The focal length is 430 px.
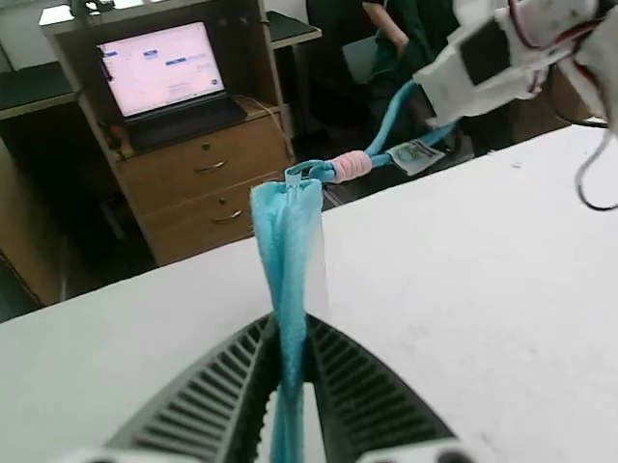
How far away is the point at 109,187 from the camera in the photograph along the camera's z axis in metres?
1.789

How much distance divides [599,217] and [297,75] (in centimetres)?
171.8

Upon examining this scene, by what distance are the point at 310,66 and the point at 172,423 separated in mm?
2108

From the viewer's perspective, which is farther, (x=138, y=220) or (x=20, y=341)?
(x=138, y=220)

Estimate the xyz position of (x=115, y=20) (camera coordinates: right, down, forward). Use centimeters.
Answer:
(-45.8, -49.6, 102.6)

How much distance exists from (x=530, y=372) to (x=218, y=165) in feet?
3.509

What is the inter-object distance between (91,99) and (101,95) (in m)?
0.093

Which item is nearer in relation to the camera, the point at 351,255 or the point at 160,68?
the point at 351,255

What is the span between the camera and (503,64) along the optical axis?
0.782ft

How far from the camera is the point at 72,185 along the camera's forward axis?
1723 mm

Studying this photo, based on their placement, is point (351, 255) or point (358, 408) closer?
point (358, 408)

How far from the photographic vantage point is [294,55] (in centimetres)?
198.3

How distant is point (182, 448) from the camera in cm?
8.0

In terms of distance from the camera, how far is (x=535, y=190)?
0.627 meters

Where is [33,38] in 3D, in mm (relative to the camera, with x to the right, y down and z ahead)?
(-1102, -772, 1729)

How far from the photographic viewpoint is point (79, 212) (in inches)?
69.57

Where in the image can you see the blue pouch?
(291, 253)

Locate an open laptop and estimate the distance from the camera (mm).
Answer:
(159,68), 1296 mm

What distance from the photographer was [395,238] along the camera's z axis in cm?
57.9
